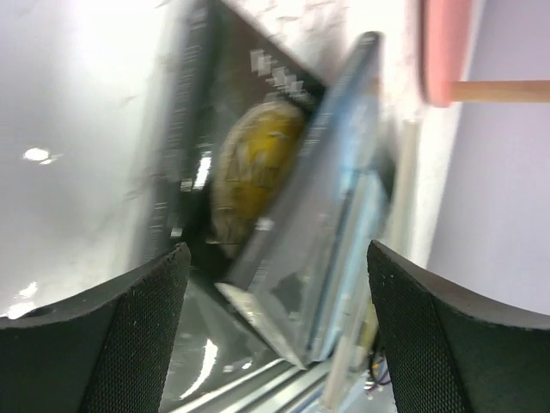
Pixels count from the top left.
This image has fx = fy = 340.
Guess how far pixel (113,379) is from the lens. Report lengths in centimetres. No need to be exact. Maybe 8 cm.
Guess how far pixel (509,373) is from the lens. Report lengths in centimetres. No need to be exact. Maybe 6 cm.
Guess how far pixel (120,234) is from the lens. Report lengths in centimetres. No need to be exact. Maybe 16 cm.
Guess how far pixel (215,300) is from the lens. Report lengths in centimetres. No need to be exact. Maybe 19 cm.
